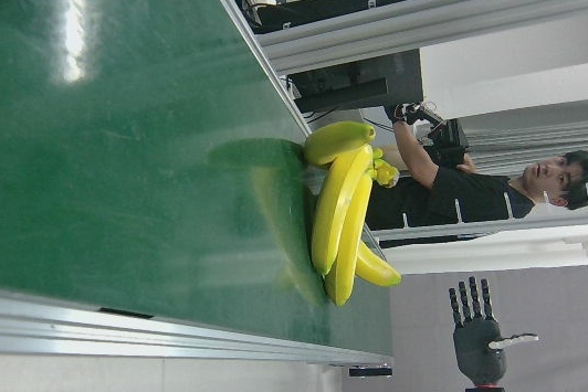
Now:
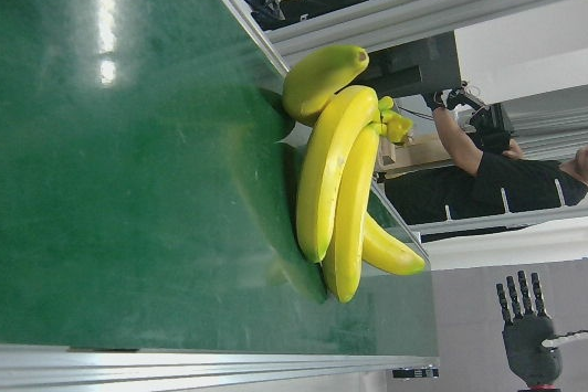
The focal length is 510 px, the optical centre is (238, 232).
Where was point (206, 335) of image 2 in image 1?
[204, 310]
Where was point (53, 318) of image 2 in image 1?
[89, 281]
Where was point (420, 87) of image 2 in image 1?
[385, 100]
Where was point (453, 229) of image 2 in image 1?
[409, 236]
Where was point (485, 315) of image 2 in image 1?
[437, 318]
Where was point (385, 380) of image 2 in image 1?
[340, 379]
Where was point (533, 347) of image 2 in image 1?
[480, 348]
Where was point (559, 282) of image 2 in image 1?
[505, 289]
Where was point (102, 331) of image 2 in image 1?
[125, 297]
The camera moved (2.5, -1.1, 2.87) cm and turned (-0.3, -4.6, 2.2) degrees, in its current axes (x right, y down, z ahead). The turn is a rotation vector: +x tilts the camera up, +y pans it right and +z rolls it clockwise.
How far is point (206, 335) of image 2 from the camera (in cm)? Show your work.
In image 1: (204, 310)
Lens distortion: small
Corrected for the turn = (204, 310) rotated by (0.3, 4.6, -2.2) degrees = (248, 308)
Parallax in x = 248 − 206 = 42 px
Pixels from centre = 248 − 238 = 10 px
Depth = (focal length × move right − pixels from centre × move ahead) / parallax = (510 × 2.5 − 10 × 2.87) / 42 = (1275 − 28.7) / 42 = 1246.3 / 42 = 29.7 cm
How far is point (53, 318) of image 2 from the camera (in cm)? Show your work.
In image 1: (89, 281)
Lens distortion: small
Corrected for the turn = (89, 281) rotated by (0.3, 4.6, -2.2) degrees = (134, 282)
Parallax in x = 134 − 53 = 81 px
Pixels from centre = 134 − 238 = -104 px
Depth = (focal length × move right − pixels from centre × move ahead) / parallax = (510 × 2.5 − (-104) × 2.87) / 81 = (1275 − (-298.48)) / 81 = 1573.48 / 81 = 19.4 cm
